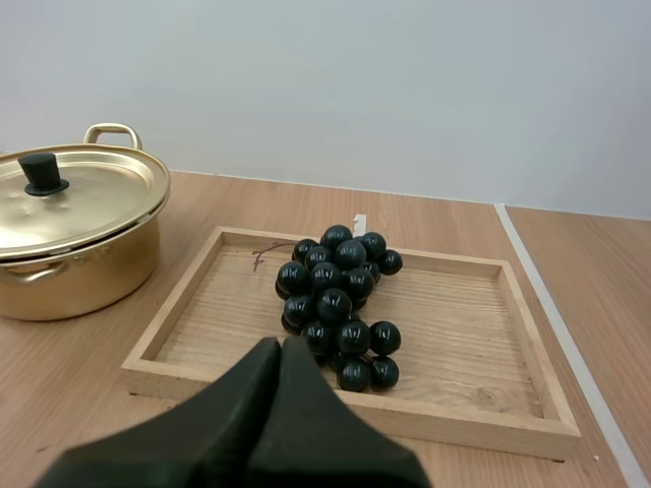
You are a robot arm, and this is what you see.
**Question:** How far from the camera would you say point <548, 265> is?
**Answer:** 38 centimeters or so.

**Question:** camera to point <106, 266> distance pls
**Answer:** Point <106, 266> sits about 28 centimeters away.

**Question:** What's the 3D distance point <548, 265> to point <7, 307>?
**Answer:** 45 centimeters

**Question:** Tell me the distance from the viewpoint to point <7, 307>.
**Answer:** 27 centimeters from the camera.

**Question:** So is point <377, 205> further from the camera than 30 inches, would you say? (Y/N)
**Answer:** N

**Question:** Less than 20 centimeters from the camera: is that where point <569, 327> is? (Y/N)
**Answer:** N

